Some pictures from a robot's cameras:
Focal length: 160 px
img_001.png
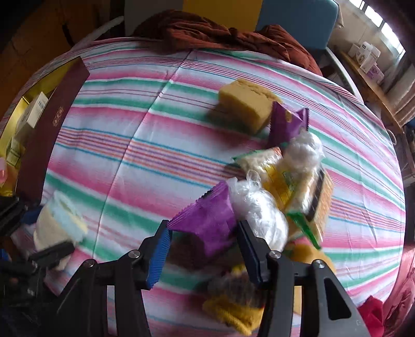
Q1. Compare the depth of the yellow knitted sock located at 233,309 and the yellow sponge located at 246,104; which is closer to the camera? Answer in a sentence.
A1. Between the yellow knitted sock located at 233,309 and the yellow sponge located at 246,104, the one that comes first in depth is the yellow knitted sock.

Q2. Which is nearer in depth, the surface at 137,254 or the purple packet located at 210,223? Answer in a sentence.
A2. Of the surface at 137,254 and the purple packet located at 210,223, the shallower in depth is the surface at 137,254.

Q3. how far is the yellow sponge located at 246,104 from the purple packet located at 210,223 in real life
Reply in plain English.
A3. Straight-line distance, the purple packet located at 210,223 to the yellow sponge located at 246,104: 13 centimetres.

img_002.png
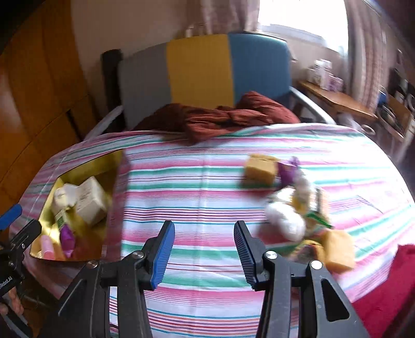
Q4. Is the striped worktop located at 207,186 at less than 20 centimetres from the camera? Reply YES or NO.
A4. NO.

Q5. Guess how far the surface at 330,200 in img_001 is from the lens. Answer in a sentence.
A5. The range from the camera to the surface at 330,200 in img_001 is 14 centimetres.

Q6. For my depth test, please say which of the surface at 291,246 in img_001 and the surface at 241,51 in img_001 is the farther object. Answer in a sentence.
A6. From the camera's viewpoint, the farther of the surface at 291,246 in img_001 and the surface at 241,51 in img_001 is the surface at 241,51 in img_001.

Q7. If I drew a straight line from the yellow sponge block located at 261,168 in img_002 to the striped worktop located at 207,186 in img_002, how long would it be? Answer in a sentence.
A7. The segment joining the yellow sponge block located at 261,168 in img_002 and the striped worktop located at 207,186 in img_002 has a length of 11 centimetres.

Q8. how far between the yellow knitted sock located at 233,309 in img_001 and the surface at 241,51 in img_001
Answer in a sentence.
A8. distance from the yellow knitted sock located at 233,309 in img_001 to the surface at 241,51 in img_001 is roughly 37 centimetres

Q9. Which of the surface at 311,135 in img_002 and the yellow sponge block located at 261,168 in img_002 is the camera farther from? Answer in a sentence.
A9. Of the surface at 311,135 in img_002 and the yellow sponge block located at 261,168 in img_002, the camera is farther from the surface at 311,135 in img_002.

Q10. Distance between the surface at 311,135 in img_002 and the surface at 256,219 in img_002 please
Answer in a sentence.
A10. The distance of the surface at 311,135 in img_002 from the surface at 256,219 in img_002 is about 37 centimetres.

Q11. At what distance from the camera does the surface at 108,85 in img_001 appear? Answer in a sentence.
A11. The distance between the lens and the surface at 108,85 in img_001 is 20 centimetres.

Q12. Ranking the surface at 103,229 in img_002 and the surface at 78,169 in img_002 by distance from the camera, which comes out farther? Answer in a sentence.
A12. Between the surface at 103,229 in img_002 and the surface at 78,169 in img_002, the object deeper in the scene is the surface at 78,169 in img_002.

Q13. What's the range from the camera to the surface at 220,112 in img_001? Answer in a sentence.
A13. Looking through the camera, the surface at 220,112 in img_001 is about 19 centimetres away.

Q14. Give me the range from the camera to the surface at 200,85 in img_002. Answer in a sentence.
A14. The camera sees the surface at 200,85 in img_002 at a depth of 82 centimetres.

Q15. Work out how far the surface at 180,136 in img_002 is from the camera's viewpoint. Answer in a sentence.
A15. The distance between the lens and the surface at 180,136 in img_002 is 45 centimetres.

